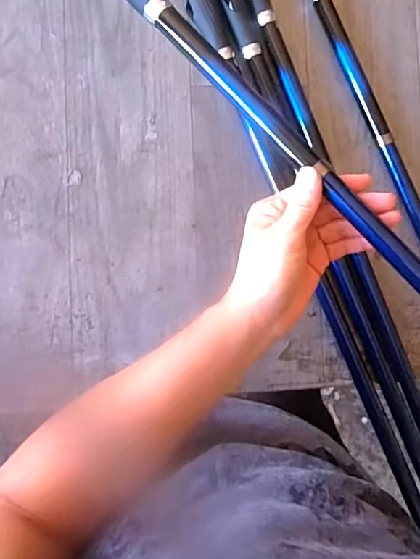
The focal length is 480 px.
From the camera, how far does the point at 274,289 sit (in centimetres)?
33.0

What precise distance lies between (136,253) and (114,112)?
144mm

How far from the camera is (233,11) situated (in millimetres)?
439

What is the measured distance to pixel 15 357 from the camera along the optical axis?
0.472 meters

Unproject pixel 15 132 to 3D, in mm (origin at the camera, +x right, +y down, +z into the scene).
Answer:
(-191, -151, 449)

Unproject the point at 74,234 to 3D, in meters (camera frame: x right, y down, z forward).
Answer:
(-0.134, -0.052, 0.468)

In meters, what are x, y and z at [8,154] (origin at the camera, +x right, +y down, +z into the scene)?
(-0.198, -0.129, 0.451)

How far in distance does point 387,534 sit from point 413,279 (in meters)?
0.167

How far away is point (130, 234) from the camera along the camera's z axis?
0.474m

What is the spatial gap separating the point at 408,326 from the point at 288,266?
245mm

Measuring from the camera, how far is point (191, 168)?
47.4 cm

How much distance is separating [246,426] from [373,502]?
0.346ft

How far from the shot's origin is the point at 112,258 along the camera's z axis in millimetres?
474

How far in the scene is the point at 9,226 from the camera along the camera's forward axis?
46.0cm

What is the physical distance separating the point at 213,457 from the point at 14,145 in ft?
1.100

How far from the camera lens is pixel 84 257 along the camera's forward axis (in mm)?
471

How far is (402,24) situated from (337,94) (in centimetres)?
11.2

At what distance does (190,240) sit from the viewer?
481 millimetres
